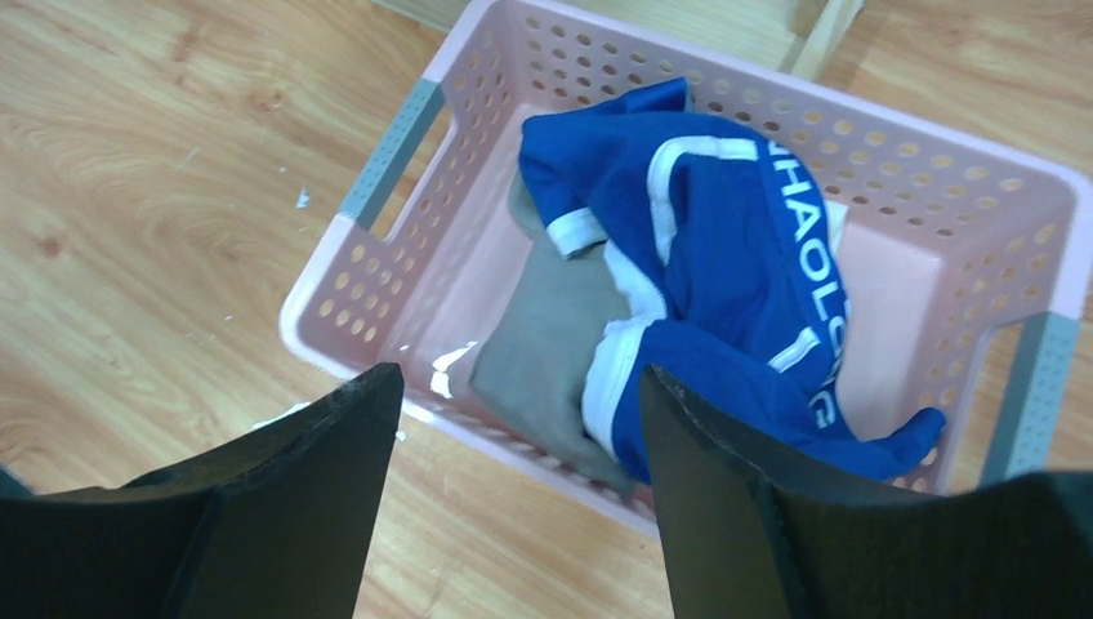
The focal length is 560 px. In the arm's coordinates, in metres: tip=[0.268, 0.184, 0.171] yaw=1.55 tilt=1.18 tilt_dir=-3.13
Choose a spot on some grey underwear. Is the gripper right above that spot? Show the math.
Grey underwear: at (554, 335)
Going straight down, the gripper lands at: (549, 422)
Error right in the picture ≈ 0.002 m
Error up in the picture ≈ 0.040 m
Picture right, in the arm's axes = (cos(yaw), sin(yaw)) = (cos(1.55), sin(1.55)) = (0.021, 1.000)
Picture up, in the arm's axes = (-sin(yaw), cos(yaw)) = (-1.000, 0.021)
Move = error right × picture right + error up × picture up = 0.002 × (0.021, 1.000) + 0.040 × (-1.000, 0.021) = (-0.040, 0.003) m
New position = tip + move = (0.268, 0.184) + (-0.040, 0.003) = (0.228, 0.187) m
Distance to move = √((-0.040)² + 0.003²) = 0.040 m
Lined up (within 0.02 m)? 0.040 ≥ 0.02, so no
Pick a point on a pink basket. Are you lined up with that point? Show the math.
Pink basket: at (348, 265)
Going straight down, the gripper lands at: (549, 422)
Error right in the picture ≈ -0.092 m
Error up in the picture ≈ 0.070 m
Picture right, in the arm's axes = (cos(yaw), sin(yaw)) = (cos(1.55), sin(1.55)) = (0.021, 1.000)
Picture up, in the arm's axes = (-sin(yaw), cos(yaw)) = (-1.000, 0.021)
Move = error right × picture right + error up × picture up = -0.092 × (0.021, 1.000) + 0.070 × (-1.000, 0.021) = (-0.072, -0.091) m
New position = tip + move = (0.268, 0.184) + (-0.072, -0.091) = (0.196, 0.093) m
Distance to move = √((-0.072)² + (-0.091)²) = 0.116 m
Lined up (within 0.02 m)? 0.116 ≥ 0.02, so no
